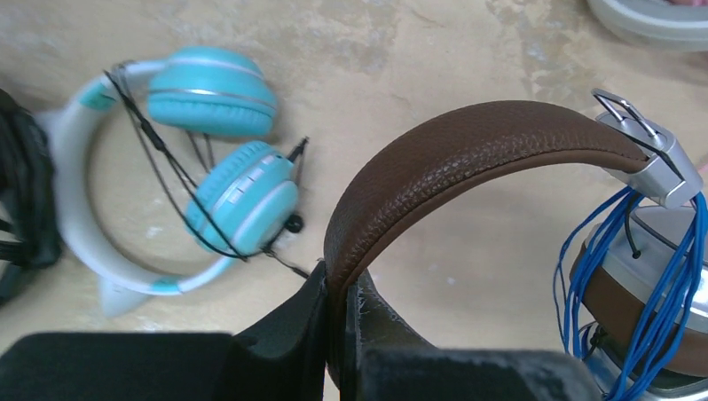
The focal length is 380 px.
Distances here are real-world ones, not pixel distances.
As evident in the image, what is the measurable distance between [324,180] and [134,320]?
196 millimetres

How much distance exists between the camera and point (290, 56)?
1.107ft

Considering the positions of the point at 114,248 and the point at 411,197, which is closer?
the point at 411,197

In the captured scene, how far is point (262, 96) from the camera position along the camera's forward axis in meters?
0.28

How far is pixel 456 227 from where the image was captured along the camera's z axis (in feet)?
1.15

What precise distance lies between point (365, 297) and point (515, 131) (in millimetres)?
60

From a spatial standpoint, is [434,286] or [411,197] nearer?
[411,197]

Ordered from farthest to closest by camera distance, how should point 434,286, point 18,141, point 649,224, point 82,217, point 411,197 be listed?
point 434,286, point 82,217, point 18,141, point 649,224, point 411,197

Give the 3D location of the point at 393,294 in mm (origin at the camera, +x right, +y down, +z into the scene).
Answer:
(36, 85, 343)

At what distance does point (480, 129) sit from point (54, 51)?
0.36 metres

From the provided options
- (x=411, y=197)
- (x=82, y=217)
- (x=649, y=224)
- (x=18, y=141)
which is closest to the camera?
(x=411, y=197)

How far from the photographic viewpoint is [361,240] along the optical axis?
10.5cm

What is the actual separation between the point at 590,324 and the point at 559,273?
0.636 feet

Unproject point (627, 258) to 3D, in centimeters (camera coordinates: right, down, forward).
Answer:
(11.3, 2.4, 15.2)

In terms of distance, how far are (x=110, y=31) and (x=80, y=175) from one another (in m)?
0.12

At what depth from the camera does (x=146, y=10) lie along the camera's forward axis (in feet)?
1.06

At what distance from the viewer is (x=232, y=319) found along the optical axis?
327mm

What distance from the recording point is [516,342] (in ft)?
1.17

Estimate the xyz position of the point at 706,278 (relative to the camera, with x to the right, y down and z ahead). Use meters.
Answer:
(0.129, 0.028, 0.133)

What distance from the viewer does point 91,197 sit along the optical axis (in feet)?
1.03

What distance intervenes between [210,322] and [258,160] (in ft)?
0.51

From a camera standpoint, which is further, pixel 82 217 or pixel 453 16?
pixel 453 16

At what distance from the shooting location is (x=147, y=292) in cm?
28.6
